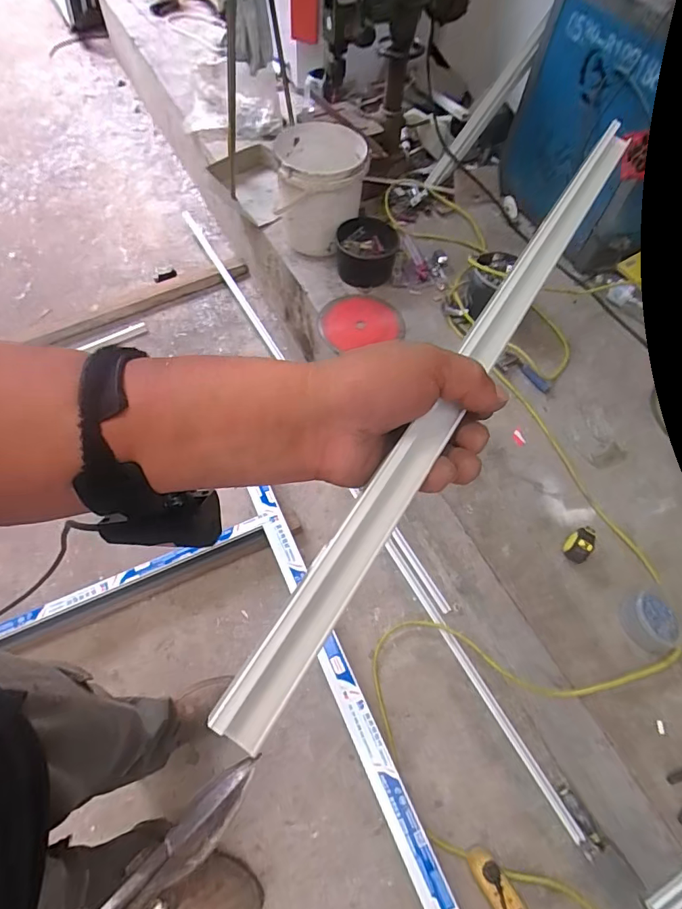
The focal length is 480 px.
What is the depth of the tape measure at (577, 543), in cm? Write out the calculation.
Opposite edges: (579, 527), (579, 564)
Real size ≈ 7.1 cm
Size in the image = 564 - 527 = 37 px
Distance from the camera = focal length * real size / size in the image = 480 * 7.1 / 37 = 92.1 cm
